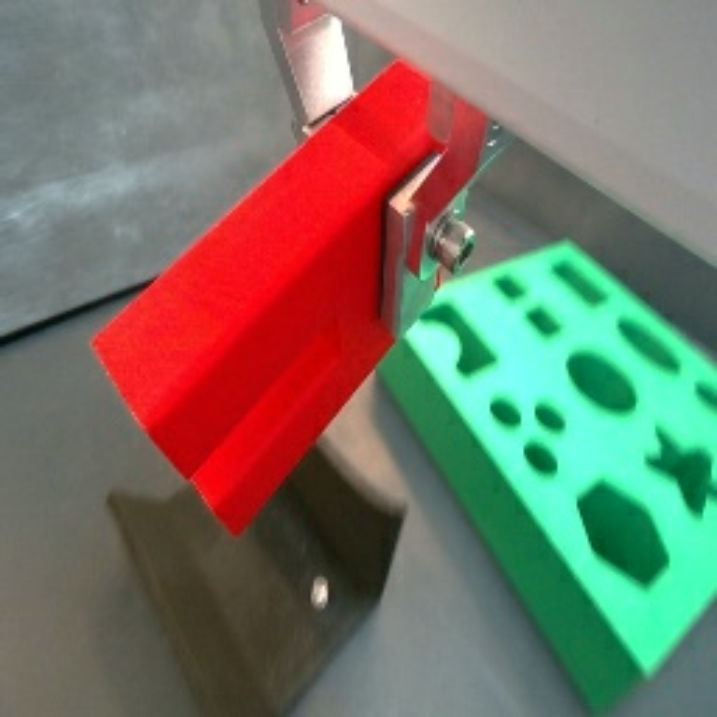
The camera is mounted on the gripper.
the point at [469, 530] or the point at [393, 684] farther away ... The point at [469, 530]
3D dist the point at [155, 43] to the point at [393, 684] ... 18 inches
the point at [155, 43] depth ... 16 inches
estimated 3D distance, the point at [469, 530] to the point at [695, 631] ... 6 inches
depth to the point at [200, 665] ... 8 inches
